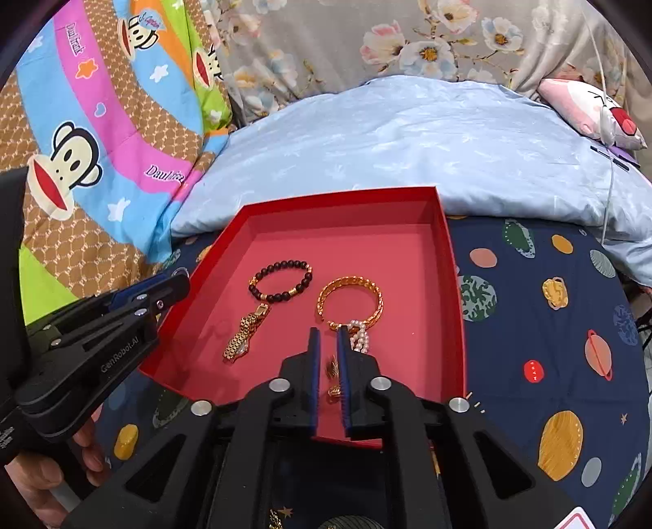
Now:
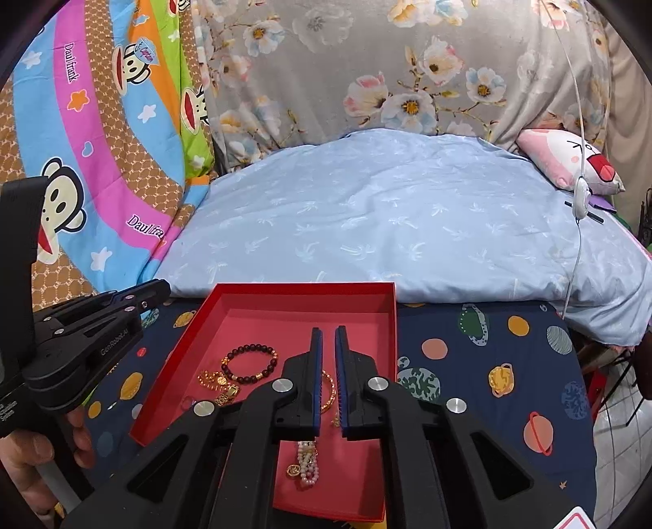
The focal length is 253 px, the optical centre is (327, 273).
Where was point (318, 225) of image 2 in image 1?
[347, 151]
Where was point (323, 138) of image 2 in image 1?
[342, 87]
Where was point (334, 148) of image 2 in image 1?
[354, 94]
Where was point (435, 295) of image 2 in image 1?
[478, 205]
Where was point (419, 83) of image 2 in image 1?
[436, 30]
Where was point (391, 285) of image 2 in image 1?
[433, 189]
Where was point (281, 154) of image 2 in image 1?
[300, 103]
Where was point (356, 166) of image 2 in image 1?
[379, 107]
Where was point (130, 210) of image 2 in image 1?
[148, 161]
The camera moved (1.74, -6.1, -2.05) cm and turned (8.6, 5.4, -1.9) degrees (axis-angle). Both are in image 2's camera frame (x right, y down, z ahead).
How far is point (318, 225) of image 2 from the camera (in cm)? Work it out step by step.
In image 1: (347, 151)
Lens distortion: too large to triangulate
Estimated depth ≈ 44.2 cm
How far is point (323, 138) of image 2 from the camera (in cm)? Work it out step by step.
In image 1: (342, 87)
Lens distortion: too large to triangulate
Estimated depth ≈ 93.8 cm
